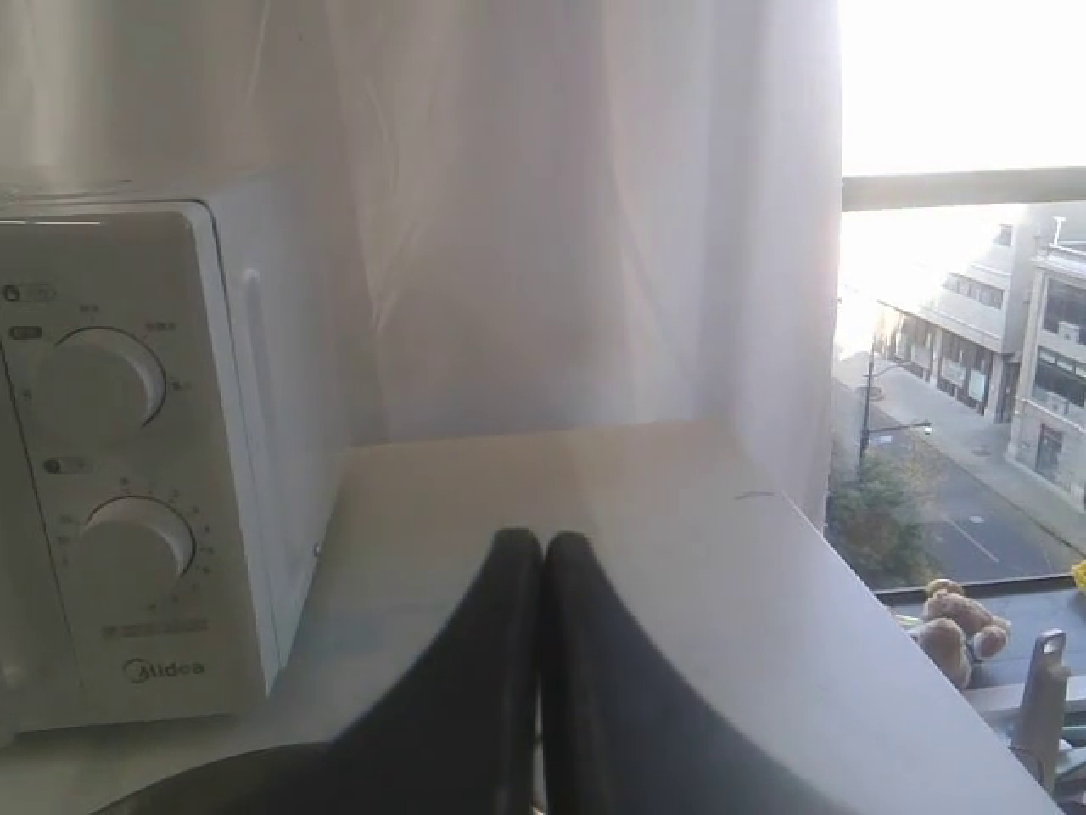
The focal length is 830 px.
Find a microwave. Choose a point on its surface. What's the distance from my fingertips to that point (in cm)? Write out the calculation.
Where the fingertips would meet: pixel (536, 595), depth ≈ 12.0 cm
Microwave: pixel (175, 440), depth ≈ 33.3 cm
Forward = object depth - fingertip depth = 33.3 - 12.0 = 21.3 cm
Right of the fingertips ≈ -14.4 cm
Down from the fingertips ≈ -0.5 cm
Total distance = √(forward² + right² + down²) = √(21.3² + (-14.4)² + (-0.5)²) = 25.7 cm
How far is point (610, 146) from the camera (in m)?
0.71
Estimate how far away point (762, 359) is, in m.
0.77
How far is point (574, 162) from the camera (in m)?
0.71
